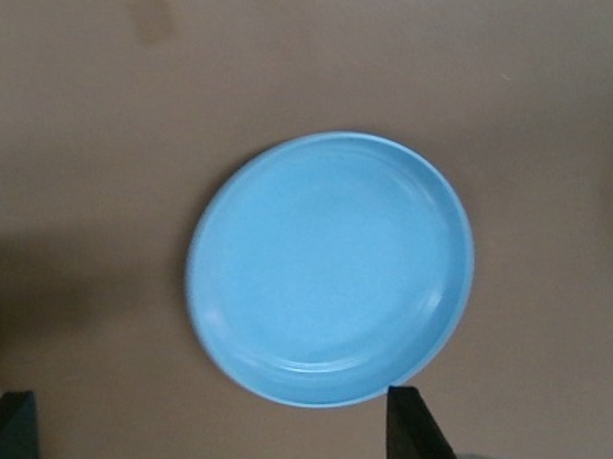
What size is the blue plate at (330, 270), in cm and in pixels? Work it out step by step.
Real span ~ 20.0 cm
Opposite edges: (226, 373), (433, 166)
Apparent span = sqrt((433 - 226)**2 + (373 - 166)**2) = 293 px
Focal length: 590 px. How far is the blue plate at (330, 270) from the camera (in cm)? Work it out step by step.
Depth = focal length * real span / apparent span = 590 * 20.0 / 293 = 40.3 cm
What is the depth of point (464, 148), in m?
0.425
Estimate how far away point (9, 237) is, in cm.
38.4
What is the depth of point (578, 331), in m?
0.475
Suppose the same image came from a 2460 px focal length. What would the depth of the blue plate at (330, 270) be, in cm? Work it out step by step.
Depth = focal length * real span / apparent span = 2460 * 20.0 / 293 = 167.9 cm
